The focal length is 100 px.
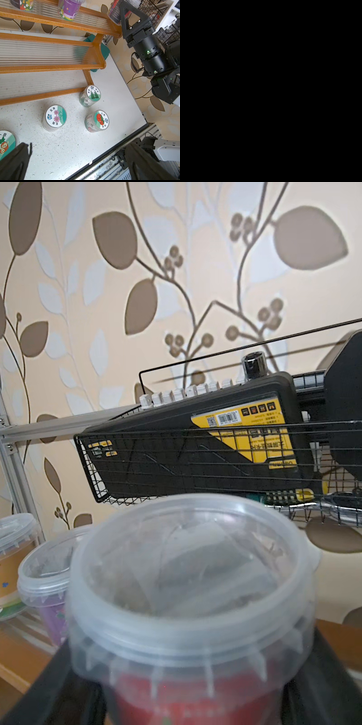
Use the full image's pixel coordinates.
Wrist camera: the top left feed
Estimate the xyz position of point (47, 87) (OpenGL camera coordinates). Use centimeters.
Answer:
(-20.7, 1.2, -47.7)

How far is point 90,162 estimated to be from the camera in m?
0.44

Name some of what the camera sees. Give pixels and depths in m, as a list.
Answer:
- shelf (30,67): 0.311 m

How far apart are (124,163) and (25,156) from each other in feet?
1.77

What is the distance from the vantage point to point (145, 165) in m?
0.08

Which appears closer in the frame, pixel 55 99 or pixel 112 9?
pixel 112 9

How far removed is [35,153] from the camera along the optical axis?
355mm

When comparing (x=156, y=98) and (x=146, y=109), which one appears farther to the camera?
(x=146, y=109)

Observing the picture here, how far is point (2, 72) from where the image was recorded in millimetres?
266

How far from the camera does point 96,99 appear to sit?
48.8 centimetres

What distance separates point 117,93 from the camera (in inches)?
27.98

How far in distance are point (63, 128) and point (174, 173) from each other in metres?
0.70

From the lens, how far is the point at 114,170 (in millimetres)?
476

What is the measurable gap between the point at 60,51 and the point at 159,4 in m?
0.51

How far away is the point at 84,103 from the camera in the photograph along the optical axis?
1.674ft

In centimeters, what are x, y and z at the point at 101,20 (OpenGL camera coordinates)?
(4.1, 24.3, -39.1)

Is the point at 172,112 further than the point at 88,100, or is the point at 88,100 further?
the point at 172,112

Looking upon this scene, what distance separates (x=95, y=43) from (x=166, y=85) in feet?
1.14
